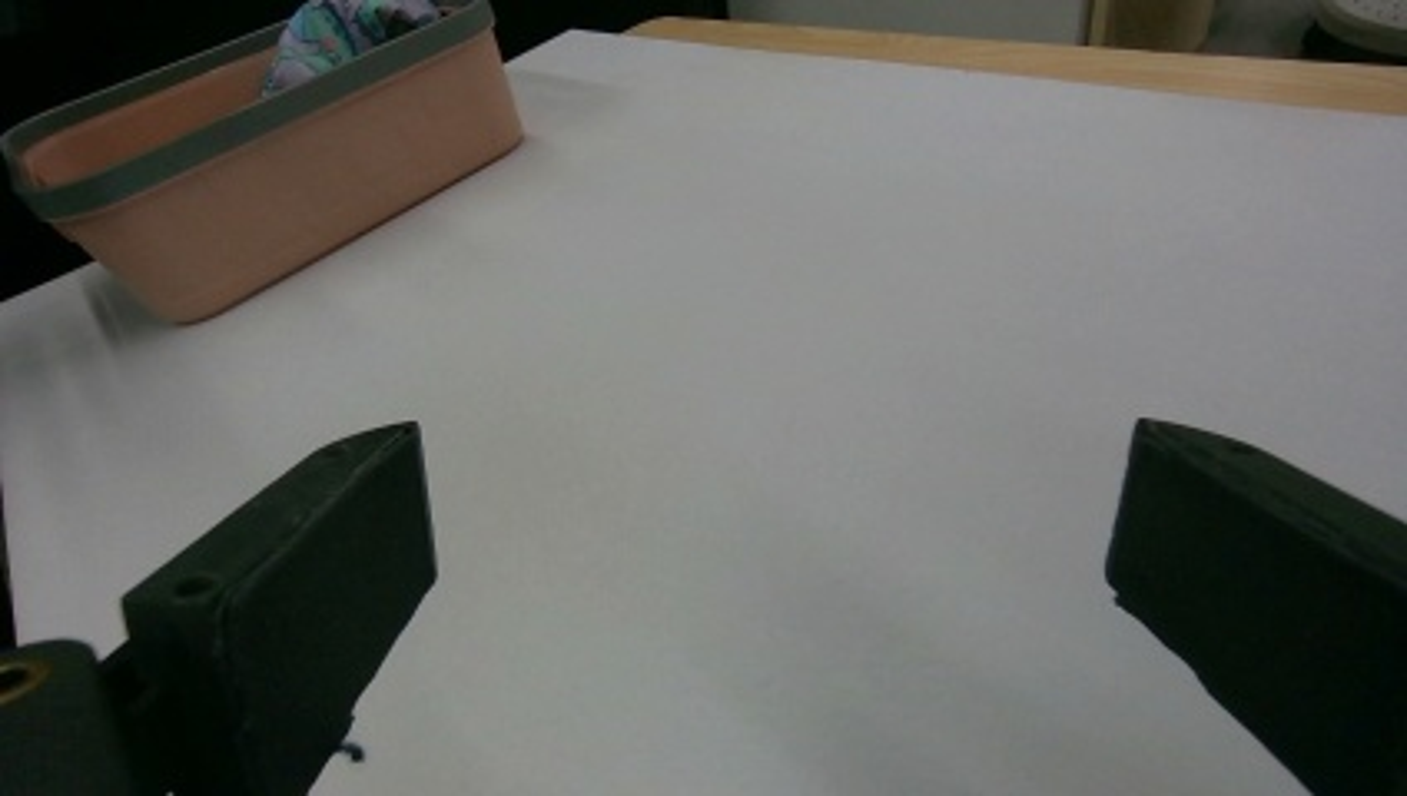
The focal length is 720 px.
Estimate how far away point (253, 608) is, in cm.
6.0
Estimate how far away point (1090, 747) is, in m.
0.15
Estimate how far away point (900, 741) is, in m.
0.16
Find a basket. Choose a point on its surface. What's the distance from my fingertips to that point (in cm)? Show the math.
Where the fingertips would meet: pixel (759, 439), depth ≈ 11.2 cm
Basket: pixel (283, 164), depth ≈ 38.2 cm
Forward = object depth − fingertip depth = 38.2 − 11.2 = 27.0 cm
Right of the fingertips ≈ -23.2 cm
Down from the fingertips ≈ -13.1 cm
Total distance = √(forward² + right² + down²) = √(27.0² + (-23.2)² + (-13.1)²) = 37.9 cm
